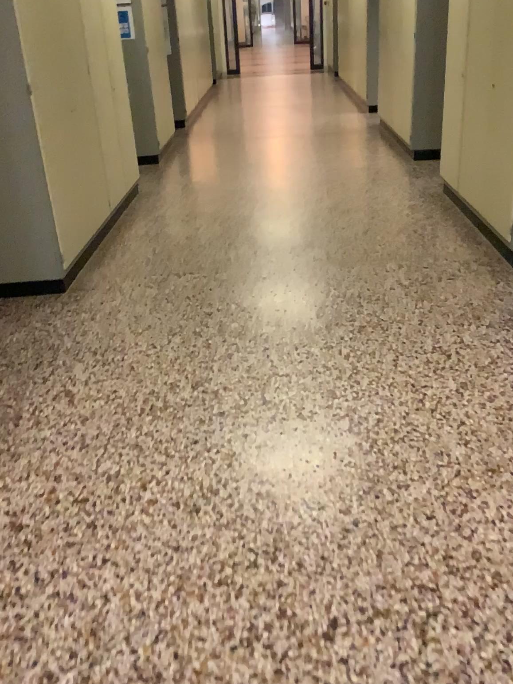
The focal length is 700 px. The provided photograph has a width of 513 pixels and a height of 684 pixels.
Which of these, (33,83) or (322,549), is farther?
(33,83)

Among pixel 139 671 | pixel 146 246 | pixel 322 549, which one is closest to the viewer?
pixel 139 671

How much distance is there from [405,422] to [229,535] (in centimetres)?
88

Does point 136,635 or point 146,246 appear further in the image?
point 146,246

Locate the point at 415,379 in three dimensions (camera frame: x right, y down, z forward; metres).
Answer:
(0.68, 0.16, 2.99)

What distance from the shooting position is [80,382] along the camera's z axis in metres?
3.17

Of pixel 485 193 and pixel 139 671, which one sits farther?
pixel 485 193

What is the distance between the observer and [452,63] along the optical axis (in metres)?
4.78

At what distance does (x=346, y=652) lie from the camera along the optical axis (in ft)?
5.78

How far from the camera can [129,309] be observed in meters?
3.91

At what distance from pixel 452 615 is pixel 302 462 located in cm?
81

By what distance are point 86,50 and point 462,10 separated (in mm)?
2528

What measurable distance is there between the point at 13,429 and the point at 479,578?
6.07 ft

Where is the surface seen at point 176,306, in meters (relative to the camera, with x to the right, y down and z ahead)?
(-0.45, -0.20, 3.91)

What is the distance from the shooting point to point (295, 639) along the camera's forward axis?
1.81 m

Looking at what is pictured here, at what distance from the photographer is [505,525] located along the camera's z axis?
2.13 metres

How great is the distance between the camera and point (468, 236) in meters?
4.65

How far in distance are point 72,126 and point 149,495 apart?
291cm

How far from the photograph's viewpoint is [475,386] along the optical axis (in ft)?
9.53

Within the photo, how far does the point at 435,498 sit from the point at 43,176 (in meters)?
2.77

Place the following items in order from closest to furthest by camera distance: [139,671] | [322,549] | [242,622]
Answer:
[139,671] → [242,622] → [322,549]

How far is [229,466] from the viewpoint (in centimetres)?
253

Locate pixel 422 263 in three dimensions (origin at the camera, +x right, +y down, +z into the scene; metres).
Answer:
(1.01, -0.48, 4.26)
